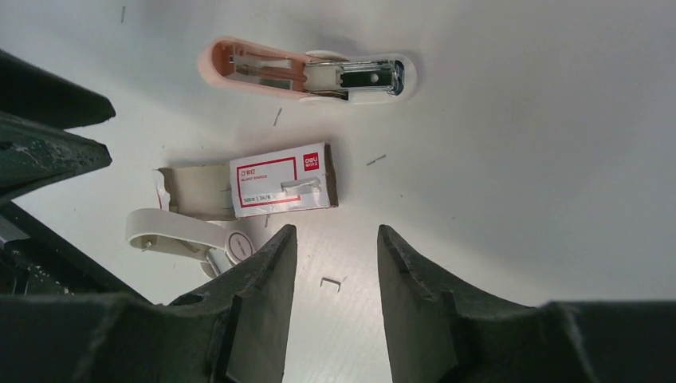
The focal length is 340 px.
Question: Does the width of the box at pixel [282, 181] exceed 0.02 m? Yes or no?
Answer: Yes

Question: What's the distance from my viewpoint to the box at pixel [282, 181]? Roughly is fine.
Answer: 21 cm

